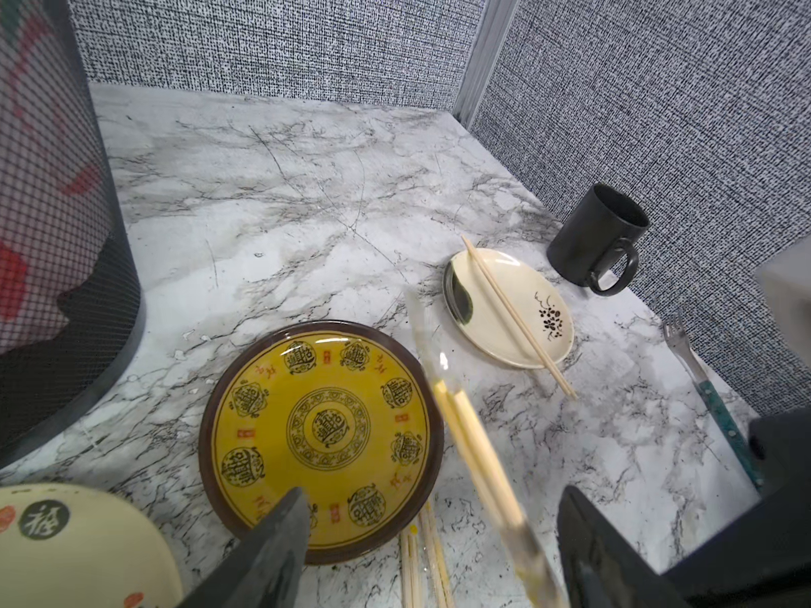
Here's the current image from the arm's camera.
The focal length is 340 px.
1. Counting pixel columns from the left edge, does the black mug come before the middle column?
No.
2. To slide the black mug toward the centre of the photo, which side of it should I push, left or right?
Right.
